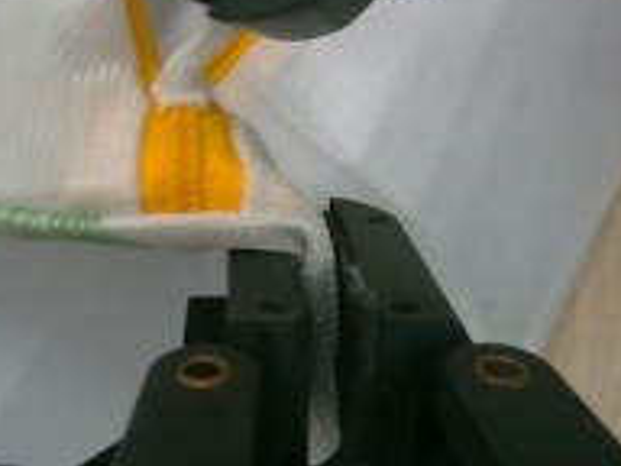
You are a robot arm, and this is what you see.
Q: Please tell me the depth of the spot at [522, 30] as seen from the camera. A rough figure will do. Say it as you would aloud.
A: seventeen centimetres
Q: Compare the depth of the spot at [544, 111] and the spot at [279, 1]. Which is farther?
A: the spot at [544, 111]
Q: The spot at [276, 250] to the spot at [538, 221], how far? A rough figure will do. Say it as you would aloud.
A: nine centimetres
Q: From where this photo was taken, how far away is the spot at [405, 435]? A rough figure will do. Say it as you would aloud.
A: eight centimetres
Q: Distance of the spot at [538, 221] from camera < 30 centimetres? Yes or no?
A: yes
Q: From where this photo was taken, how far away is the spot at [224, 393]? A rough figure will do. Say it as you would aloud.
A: seven centimetres
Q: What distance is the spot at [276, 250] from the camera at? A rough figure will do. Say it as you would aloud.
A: nine centimetres
